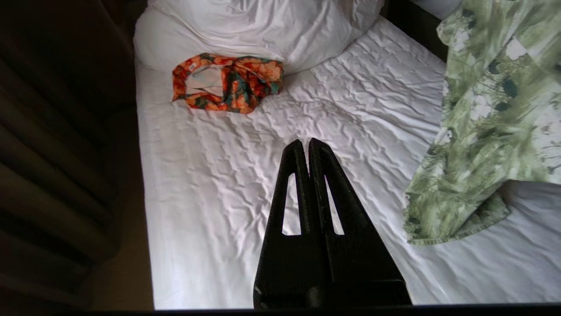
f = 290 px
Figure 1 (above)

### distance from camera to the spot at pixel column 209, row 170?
roughly 90.8 centimeters

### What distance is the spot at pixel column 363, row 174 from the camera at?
roughly 81.8 centimeters

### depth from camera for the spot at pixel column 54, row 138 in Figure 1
roughly 136.9 centimeters

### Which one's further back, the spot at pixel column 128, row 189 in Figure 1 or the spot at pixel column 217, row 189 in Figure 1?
the spot at pixel column 128, row 189 in Figure 1

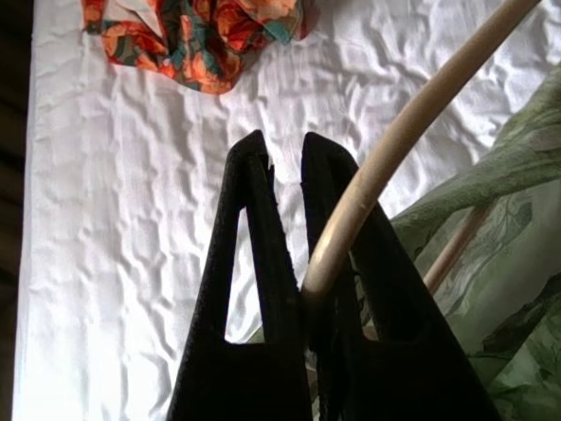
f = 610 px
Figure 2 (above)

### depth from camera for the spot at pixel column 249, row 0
roughly 81.3 centimeters

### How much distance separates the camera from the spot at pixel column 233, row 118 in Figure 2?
roughly 87.6 centimeters

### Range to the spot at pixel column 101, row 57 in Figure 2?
roughly 101.2 centimeters

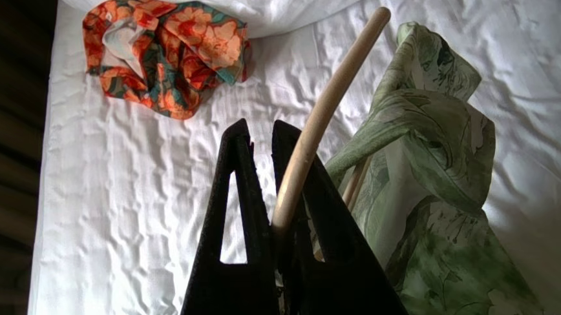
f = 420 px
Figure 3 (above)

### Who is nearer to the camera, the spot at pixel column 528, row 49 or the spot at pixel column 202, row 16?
the spot at pixel column 528, row 49

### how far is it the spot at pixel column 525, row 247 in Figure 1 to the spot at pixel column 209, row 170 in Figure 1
roughly 84.5 centimeters

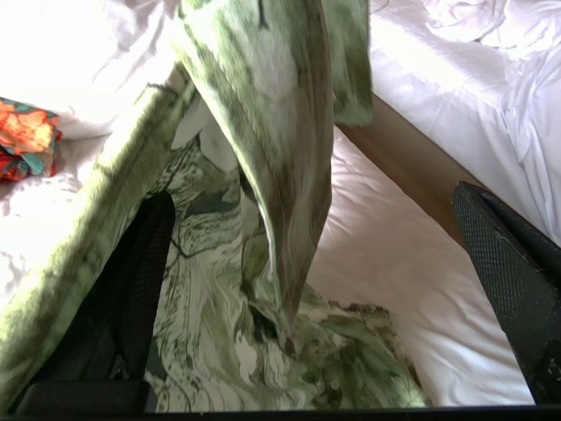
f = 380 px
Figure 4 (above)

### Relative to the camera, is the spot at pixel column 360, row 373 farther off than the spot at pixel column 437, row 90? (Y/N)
N

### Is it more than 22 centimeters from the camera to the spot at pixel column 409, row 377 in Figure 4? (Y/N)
Y

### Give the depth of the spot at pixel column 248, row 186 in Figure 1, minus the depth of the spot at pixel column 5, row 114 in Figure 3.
-60.4 centimeters

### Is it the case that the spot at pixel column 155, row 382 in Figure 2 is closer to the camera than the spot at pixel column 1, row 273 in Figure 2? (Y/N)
Y

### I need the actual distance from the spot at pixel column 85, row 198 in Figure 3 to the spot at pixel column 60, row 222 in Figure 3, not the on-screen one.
roughly 7.6 centimeters

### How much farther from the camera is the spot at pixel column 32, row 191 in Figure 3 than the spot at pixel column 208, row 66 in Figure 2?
68.1 centimeters

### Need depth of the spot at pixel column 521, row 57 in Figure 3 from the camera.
roughly 69.0 centimeters

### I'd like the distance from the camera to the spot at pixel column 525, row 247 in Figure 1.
roughly 63.2 centimeters

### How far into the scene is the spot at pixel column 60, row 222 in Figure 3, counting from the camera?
roughly 83.9 centimeters

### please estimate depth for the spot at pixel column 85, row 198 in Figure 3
roughly 84.3 centimeters

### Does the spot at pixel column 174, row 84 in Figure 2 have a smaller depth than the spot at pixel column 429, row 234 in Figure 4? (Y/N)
N

